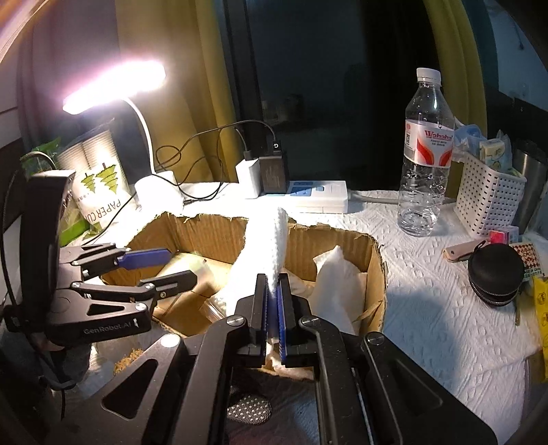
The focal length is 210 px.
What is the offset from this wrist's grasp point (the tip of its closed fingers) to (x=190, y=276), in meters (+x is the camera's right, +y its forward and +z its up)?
(-0.071, 0.040, -0.009)

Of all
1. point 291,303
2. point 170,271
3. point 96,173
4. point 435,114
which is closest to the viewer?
point 291,303

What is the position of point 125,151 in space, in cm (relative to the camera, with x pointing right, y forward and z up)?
(-44.6, 50.6, 22.1)

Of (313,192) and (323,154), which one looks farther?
(323,154)

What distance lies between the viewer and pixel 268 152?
32.0cm

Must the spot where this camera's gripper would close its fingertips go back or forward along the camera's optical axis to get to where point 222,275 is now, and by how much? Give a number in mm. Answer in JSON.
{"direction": "forward", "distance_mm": 113}

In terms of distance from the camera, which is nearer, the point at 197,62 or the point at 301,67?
the point at 197,62

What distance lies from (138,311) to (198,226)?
0.152 meters

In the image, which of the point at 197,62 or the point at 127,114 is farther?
the point at 127,114

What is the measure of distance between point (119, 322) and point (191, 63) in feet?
1.820

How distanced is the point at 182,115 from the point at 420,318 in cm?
61.1

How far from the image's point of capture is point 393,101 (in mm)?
537

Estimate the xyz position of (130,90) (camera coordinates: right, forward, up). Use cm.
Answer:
(-19.9, 20.4, 18.9)

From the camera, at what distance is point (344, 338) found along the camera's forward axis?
70 mm

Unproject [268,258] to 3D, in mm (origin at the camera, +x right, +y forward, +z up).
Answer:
(-2, 127, -21)

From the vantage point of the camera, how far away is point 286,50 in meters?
0.519

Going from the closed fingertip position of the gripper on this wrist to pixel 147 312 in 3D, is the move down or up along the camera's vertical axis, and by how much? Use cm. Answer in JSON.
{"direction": "down", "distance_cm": 1.9}

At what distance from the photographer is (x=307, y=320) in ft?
0.256

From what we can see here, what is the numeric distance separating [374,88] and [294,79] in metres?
0.271

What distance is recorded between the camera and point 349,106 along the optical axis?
587 mm

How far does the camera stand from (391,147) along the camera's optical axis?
2.048ft

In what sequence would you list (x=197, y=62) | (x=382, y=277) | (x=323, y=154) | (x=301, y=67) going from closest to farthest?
1. (x=382, y=277)
2. (x=197, y=62)
3. (x=301, y=67)
4. (x=323, y=154)

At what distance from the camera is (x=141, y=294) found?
0.401ft

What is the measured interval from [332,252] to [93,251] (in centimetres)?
23.2

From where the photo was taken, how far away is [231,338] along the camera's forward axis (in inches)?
2.72

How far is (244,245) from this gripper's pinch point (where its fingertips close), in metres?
0.107

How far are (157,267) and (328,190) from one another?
286 millimetres
